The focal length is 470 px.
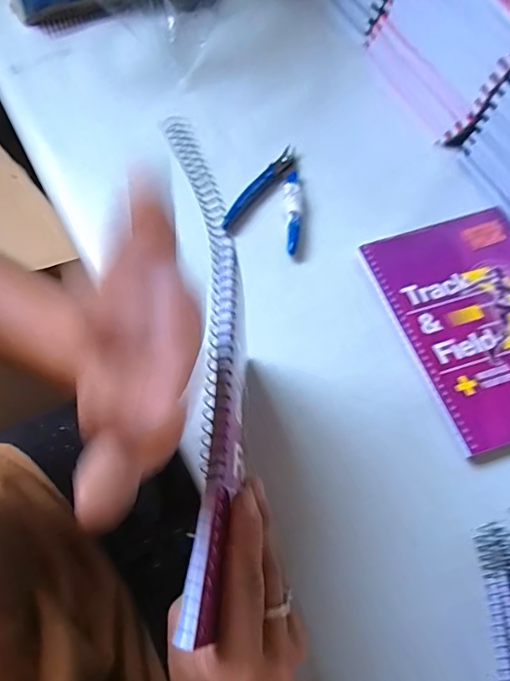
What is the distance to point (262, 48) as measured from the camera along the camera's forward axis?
0.571 meters

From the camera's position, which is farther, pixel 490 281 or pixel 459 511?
pixel 490 281

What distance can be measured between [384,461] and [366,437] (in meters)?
0.022

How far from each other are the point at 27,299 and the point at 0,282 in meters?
0.020

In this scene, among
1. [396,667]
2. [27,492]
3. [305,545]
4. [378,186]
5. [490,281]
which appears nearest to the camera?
[396,667]

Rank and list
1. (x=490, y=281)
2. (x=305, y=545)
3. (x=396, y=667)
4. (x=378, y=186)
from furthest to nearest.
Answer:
(x=378, y=186)
(x=490, y=281)
(x=305, y=545)
(x=396, y=667)

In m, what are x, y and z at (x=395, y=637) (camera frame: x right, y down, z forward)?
(0.090, 0.203, 0.309)

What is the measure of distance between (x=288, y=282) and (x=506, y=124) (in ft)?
0.781

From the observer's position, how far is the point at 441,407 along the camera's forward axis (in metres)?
0.388

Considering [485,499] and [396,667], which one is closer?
[396,667]

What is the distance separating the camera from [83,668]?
0.291m

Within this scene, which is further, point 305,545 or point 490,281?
point 490,281

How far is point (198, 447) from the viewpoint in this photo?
207 millimetres

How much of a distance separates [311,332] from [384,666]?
0.814 feet

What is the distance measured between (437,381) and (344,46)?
403 mm

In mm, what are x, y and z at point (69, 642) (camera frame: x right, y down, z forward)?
(-132, 215, 293)

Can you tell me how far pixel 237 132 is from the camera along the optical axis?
50.8 cm

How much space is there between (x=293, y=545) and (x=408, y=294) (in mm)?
232

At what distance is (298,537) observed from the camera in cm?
34.9

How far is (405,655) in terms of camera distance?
0.302m

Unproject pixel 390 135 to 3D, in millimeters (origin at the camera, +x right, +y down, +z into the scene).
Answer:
(130, -203, 540)

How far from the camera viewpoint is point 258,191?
1.542 feet

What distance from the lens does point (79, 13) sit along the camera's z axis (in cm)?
55.8
